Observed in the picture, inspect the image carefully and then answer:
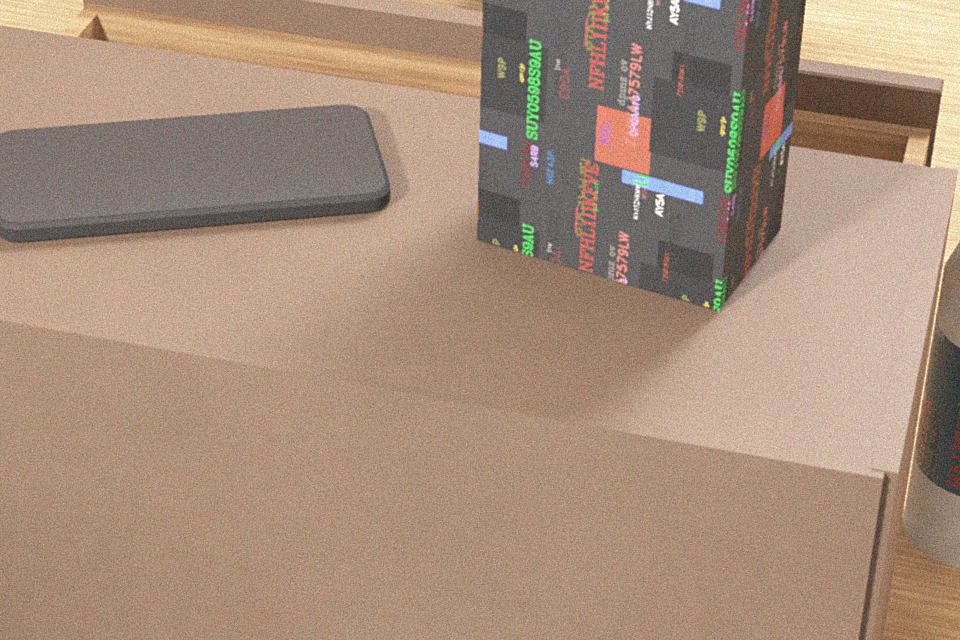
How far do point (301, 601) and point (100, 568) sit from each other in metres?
0.077

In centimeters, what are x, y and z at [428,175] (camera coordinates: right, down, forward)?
(-1.9, -5.4, 88.8)

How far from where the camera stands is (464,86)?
1020 mm

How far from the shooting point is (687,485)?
76.7 cm

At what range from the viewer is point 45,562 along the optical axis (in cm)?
86.5

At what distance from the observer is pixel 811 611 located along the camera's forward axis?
783 millimetres

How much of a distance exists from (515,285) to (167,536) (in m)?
0.153

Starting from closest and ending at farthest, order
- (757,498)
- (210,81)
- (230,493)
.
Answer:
(757,498) → (230,493) → (210,81)

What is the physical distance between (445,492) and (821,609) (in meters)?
0.131

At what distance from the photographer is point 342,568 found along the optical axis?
828 mm

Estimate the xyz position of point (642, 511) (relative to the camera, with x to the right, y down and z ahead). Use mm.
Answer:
(54, 63, 778)

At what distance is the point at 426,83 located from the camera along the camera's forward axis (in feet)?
3.359

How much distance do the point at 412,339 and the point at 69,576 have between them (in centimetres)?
16.8

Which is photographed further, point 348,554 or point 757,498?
point 348,554

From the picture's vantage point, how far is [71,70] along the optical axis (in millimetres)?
947

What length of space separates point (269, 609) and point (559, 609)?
0.110 metres

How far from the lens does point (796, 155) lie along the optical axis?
0.905 metres

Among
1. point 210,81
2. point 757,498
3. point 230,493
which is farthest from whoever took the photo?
point 210,81

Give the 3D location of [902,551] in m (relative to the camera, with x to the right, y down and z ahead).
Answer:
(0.192, 0.105, 1.070)

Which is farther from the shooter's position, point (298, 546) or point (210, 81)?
point (210, 81)

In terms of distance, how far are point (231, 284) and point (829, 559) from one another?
0.227 meters

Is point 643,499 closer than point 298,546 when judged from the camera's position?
Yes

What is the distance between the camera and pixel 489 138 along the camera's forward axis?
2.705 ft
